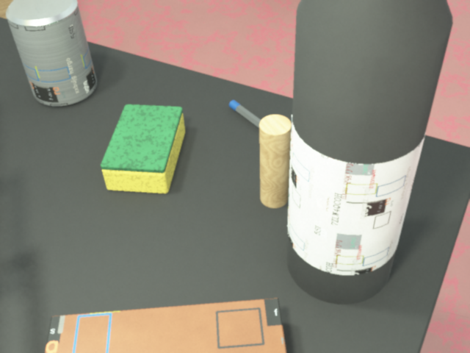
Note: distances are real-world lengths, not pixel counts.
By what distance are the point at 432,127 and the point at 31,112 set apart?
51.48 inches

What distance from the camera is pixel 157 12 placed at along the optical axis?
7.297 feet

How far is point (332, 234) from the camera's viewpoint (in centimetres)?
41.1

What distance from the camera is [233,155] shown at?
23.54 inches

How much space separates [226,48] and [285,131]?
1599mm

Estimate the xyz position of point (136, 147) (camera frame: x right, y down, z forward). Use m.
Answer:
(-0.095, -0.028, 0.561)

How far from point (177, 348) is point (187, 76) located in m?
0.376

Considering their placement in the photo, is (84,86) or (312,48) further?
(84,86)

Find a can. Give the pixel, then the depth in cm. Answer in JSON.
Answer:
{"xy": [53, 50], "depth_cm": 61.1}

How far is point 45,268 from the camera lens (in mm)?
505

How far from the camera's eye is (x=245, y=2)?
225.1 cm

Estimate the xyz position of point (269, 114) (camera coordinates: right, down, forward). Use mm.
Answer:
(38, -68, 643)

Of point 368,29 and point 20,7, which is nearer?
point 368,29

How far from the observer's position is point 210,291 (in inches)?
18.98

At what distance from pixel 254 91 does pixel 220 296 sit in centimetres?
27.8

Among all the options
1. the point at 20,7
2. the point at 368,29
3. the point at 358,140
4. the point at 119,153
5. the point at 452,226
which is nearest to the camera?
the point at 368,29

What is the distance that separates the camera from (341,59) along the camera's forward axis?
12.34 inches

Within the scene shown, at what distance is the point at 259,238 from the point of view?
520mm

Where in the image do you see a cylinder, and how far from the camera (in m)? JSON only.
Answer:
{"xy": [275, 160], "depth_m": 0.502}
